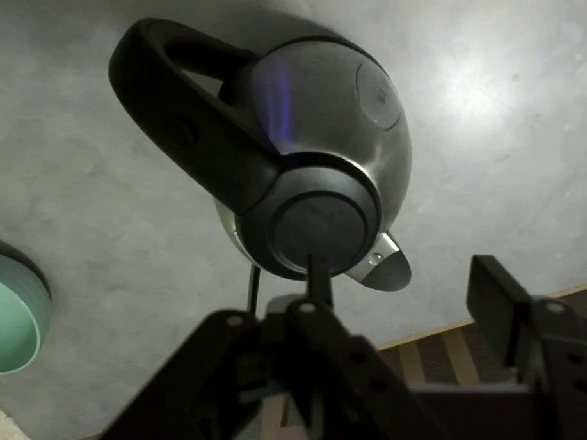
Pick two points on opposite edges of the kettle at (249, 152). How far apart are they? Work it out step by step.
Actual span ≈ 14.7 cm
Edge pixels: (155, 142), (410, 169)
Span in pixels = √((410 − 155)² + (169 − 142)²) = 256 px
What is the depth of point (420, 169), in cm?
47.1
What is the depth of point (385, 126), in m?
0.285
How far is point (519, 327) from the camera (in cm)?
13.2
